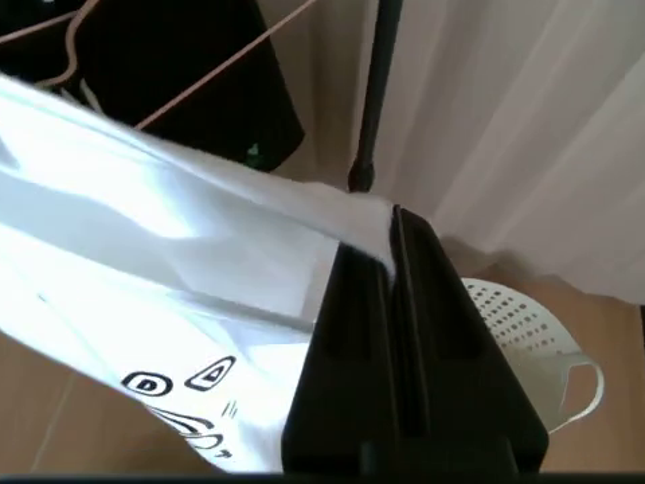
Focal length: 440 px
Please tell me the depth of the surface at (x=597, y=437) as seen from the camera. roughly 1.22 m
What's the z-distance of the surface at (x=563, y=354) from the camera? roughly 1.02 m
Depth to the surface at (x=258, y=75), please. roughly 0.67 m
